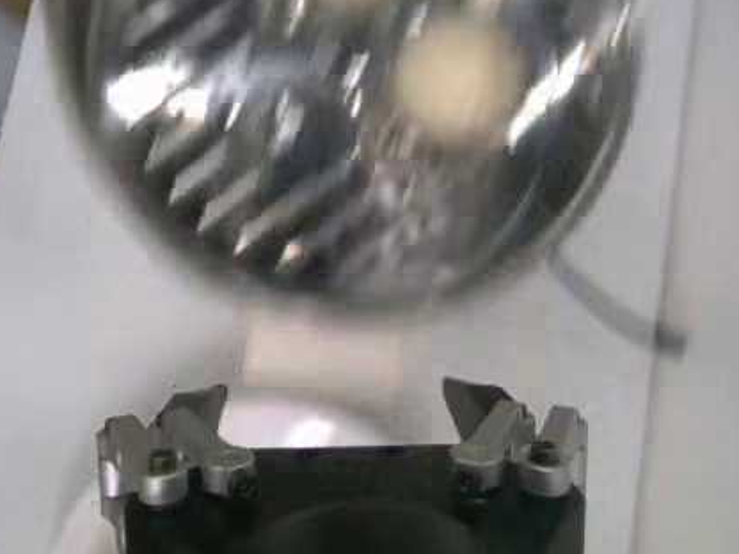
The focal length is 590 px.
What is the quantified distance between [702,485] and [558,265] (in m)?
0.213

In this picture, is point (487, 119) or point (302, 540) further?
point (487, 119)

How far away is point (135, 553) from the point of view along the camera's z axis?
130mm

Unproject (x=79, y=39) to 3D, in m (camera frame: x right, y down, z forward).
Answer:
(-0.148, -0.121, 0.283)

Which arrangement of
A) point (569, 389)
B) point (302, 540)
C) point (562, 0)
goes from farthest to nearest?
point (569, 389), point (562, 0), point (302, 540)

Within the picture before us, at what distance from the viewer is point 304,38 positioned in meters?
0.346

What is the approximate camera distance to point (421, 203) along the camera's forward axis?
1.170 ft

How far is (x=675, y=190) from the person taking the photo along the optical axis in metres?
0.569

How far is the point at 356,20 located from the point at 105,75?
0.492ft

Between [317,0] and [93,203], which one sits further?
[93,203]

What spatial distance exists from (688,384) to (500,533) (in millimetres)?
481

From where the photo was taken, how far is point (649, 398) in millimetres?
555

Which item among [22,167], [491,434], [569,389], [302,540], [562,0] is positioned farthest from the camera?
[569,389]

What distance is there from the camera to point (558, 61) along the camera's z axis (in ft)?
1.094

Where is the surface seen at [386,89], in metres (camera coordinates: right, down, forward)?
(0.009, -0.113, 0.353)

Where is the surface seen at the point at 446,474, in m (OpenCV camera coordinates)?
(0.020, 0.053, 0.159)

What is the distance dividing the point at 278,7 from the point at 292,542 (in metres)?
0.309

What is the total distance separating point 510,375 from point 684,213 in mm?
225

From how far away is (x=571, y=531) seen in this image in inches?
5.68

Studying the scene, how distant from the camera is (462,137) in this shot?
34.8 cm

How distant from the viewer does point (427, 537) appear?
0.131 meters

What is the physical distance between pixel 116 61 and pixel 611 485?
0.523 meters

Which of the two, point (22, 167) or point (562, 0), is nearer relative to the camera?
point (562, 0)
